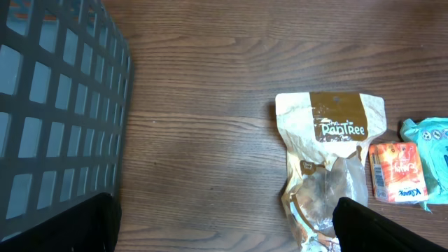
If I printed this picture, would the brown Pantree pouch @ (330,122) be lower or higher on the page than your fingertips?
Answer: higher
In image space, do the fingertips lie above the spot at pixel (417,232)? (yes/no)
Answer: yes
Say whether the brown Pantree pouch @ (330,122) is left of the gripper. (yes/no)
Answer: no
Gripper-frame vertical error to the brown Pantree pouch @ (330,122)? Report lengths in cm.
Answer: 4.4 centimetres down
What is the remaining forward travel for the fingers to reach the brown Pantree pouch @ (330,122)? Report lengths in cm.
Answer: 17.8 centimetres
